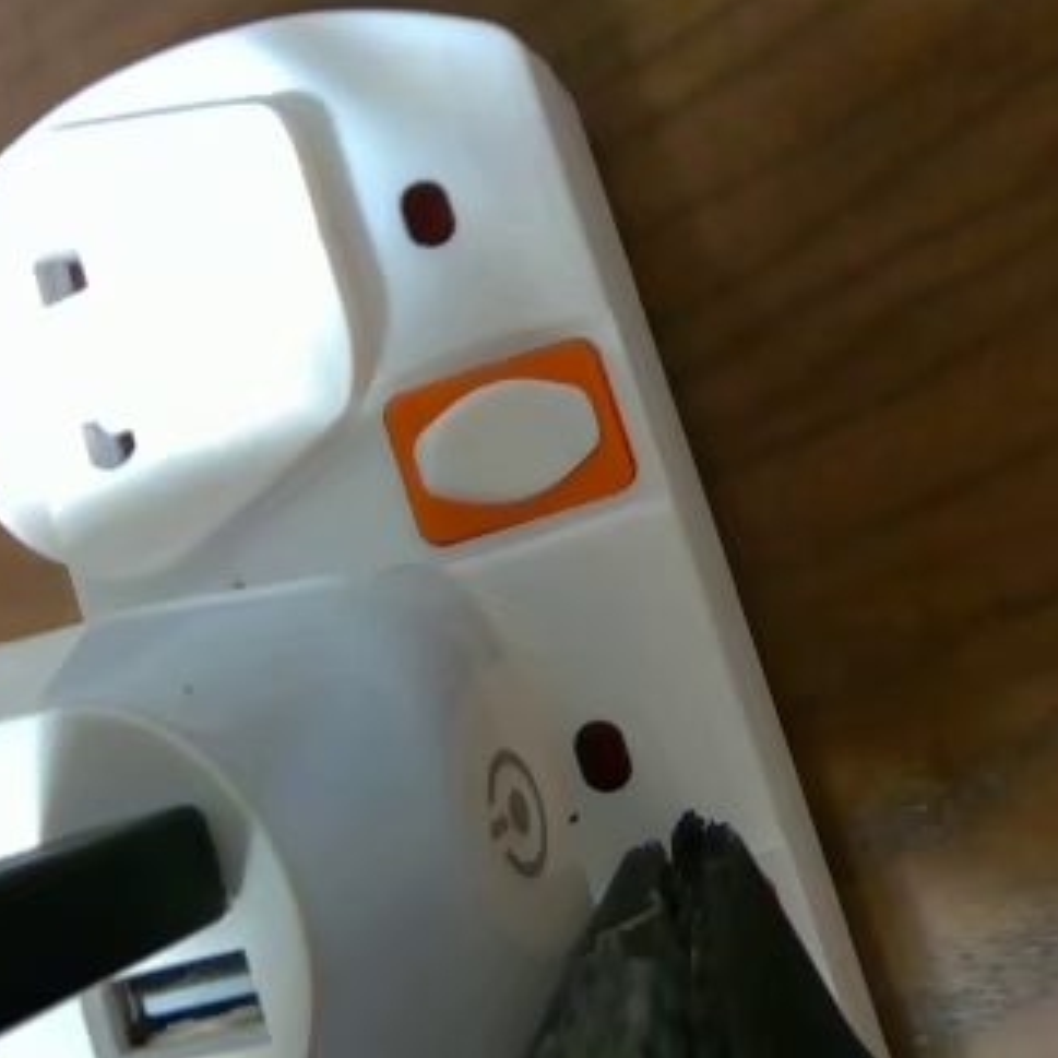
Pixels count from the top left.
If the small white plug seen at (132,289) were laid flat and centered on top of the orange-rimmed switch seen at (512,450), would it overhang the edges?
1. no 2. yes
2
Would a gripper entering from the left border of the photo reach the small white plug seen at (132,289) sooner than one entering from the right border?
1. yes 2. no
1
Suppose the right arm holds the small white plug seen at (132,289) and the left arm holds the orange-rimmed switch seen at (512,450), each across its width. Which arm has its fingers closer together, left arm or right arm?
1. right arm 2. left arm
2
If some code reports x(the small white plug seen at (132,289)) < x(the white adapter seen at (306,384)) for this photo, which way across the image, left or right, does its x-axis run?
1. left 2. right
2
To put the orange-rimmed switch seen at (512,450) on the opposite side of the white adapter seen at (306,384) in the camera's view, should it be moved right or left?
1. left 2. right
1
